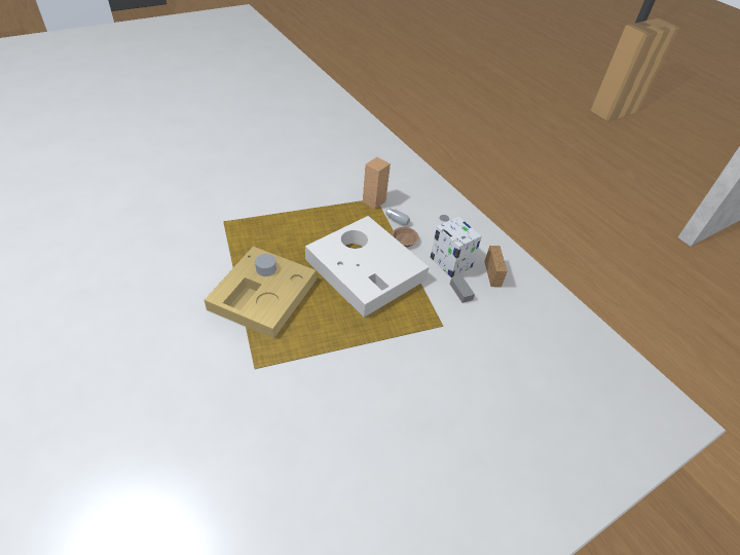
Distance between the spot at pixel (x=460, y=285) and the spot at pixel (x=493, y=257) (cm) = 8
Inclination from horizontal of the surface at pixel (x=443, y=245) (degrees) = 90
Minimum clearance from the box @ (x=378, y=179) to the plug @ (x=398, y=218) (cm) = 3
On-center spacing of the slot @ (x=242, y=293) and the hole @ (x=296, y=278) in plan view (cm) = 9
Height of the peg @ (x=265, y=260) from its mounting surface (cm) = 2
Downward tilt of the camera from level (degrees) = 47
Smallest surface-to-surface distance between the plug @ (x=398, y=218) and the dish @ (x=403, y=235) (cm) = 1
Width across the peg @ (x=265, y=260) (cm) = 3
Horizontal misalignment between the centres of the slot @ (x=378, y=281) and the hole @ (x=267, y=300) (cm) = 18
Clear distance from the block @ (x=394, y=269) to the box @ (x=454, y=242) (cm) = 4
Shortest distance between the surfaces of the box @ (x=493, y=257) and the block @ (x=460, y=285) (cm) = 5
